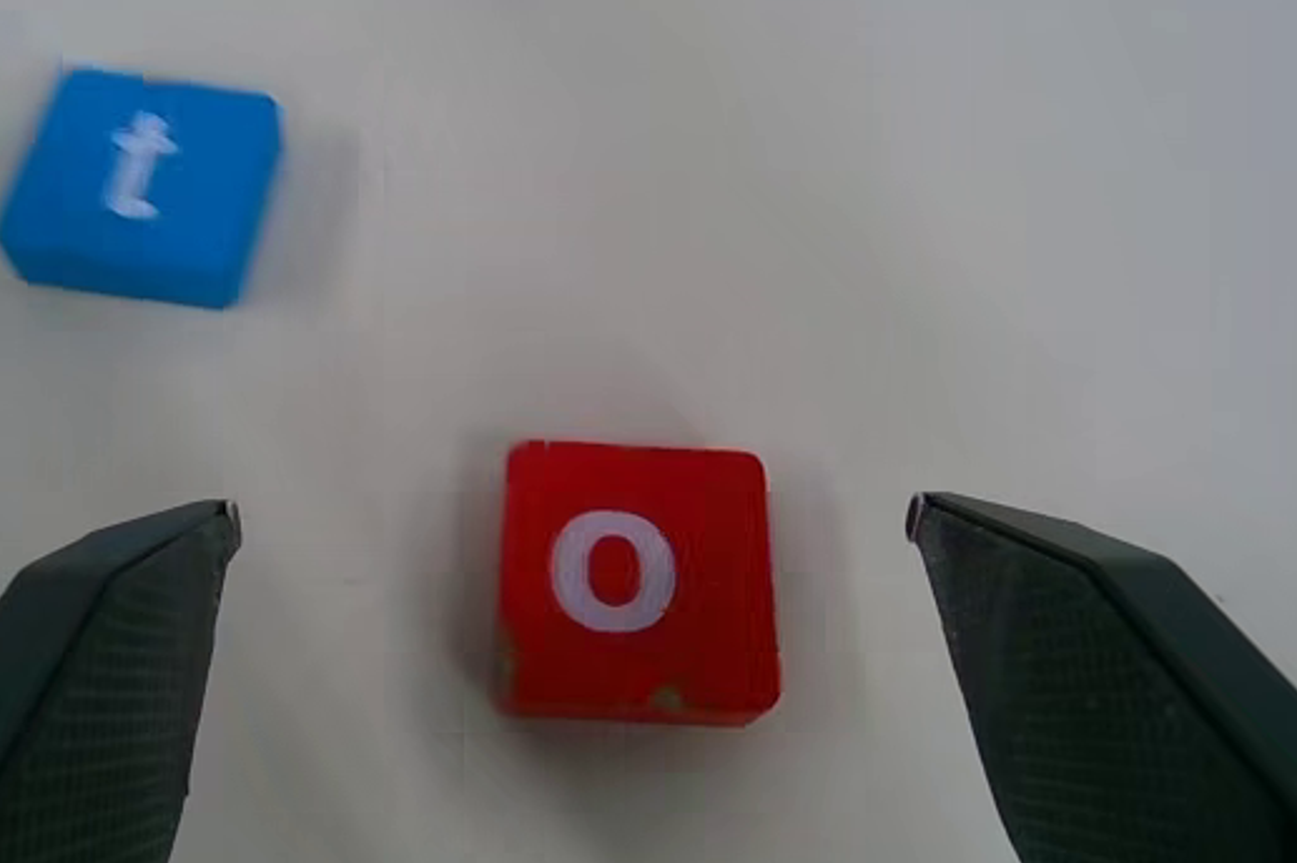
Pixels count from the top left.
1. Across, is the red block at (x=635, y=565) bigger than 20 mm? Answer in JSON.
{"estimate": true}
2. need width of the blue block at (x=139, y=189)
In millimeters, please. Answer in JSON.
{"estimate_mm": 34}
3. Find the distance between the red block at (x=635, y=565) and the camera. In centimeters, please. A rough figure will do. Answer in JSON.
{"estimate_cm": 11}
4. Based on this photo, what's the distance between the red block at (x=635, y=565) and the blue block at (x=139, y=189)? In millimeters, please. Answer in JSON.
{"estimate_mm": 86}
